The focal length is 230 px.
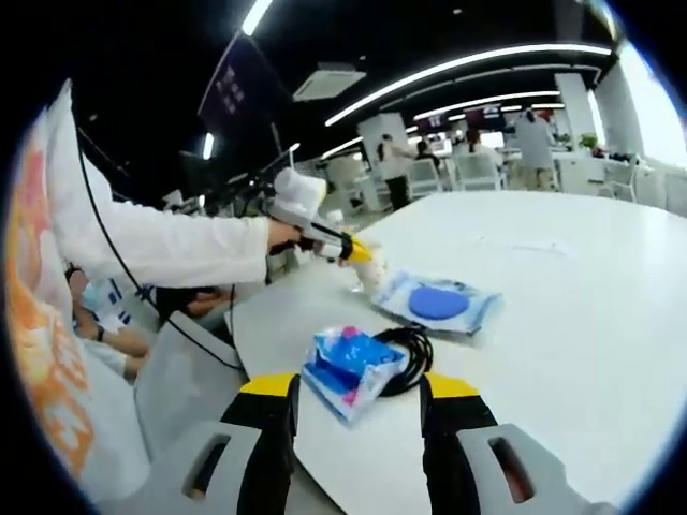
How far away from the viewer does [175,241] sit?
0.23 metres

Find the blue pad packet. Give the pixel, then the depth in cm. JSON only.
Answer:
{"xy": [435, 303], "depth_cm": 35.5}

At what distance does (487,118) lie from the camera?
2.22 meters

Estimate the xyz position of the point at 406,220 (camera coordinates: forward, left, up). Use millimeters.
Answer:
(857, -200, 186)

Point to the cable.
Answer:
[408,349]

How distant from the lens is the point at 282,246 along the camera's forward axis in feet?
1.13

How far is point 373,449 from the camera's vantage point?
0.600 ft

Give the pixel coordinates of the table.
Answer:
[580, 290]

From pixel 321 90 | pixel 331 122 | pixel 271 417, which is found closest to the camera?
pixel 271 417

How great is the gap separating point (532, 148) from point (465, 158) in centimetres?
88.7

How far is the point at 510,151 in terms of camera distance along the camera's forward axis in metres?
2.36

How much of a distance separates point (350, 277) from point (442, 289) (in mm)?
248

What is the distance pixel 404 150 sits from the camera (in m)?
2.92

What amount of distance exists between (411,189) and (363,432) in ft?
10.44

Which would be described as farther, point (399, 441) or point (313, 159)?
point (313, 159)

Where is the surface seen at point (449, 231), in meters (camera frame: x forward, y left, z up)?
(0.634, -0.282, 0.110)

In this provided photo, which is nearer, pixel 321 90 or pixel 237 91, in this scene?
pixel 237 91

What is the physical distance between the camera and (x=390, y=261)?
58.3 centimetres

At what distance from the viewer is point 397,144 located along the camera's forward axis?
2.98 metres

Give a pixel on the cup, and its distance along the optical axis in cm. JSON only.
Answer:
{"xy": [370, 270], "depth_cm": 41.1}

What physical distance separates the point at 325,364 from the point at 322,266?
430 millimetres
